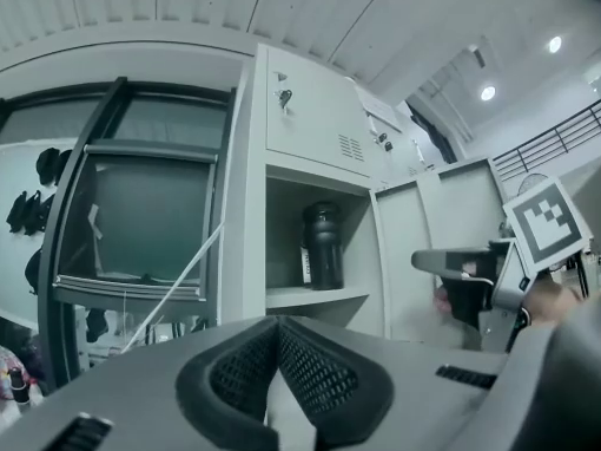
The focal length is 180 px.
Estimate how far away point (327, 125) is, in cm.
38.6
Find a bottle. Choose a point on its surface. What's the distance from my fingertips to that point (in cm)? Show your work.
Where the fingertips would meet: at (289, 311), depth ~ 11.0 cm
Bottle: at (321, 246), depth ~ 37.4 cm
Forward = object depth - fingertip depth = 37.4 - 11.0 = 26.4 cm
Right of the fingertips ~ 8.5 cm
Down from the fingertips ~ -1.9 cm
Distance = sqrt(forward**2 + right**2 + down**2) = sqrt(26.4**2 + 8.5**2 + (-1.9)**2) = 27.8 cm
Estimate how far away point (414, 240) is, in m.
0.30
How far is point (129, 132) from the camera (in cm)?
105.4
